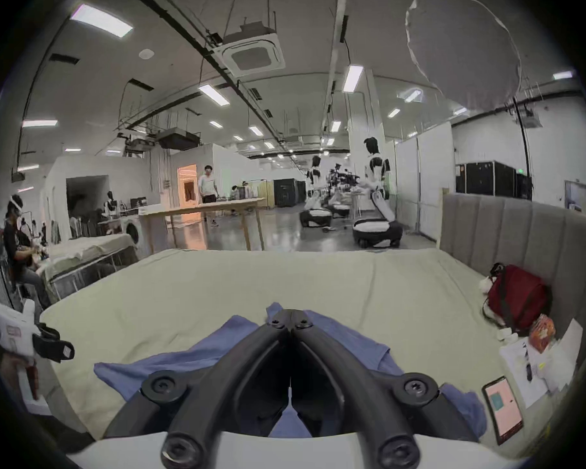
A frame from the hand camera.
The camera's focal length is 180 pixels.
The estimated depth of the spot at pixel [197, 120] from the camera is 7.04 m.
The distance between the lens and the spot at pixel [187, 199] is 7.20 m.
distance from the spot at pixel [382, 247] to the spot at pixel [187, 199] is roughly 7.86 m
Measured from the camera, the spot at pixel [346, 277] is 0.72 m away.
The camera sees the spot at pixel [196, 136] at a depth of 6.11 m.
As far as I can tell, the spot at pixel [382, 247] is 2.32 m from the camera.
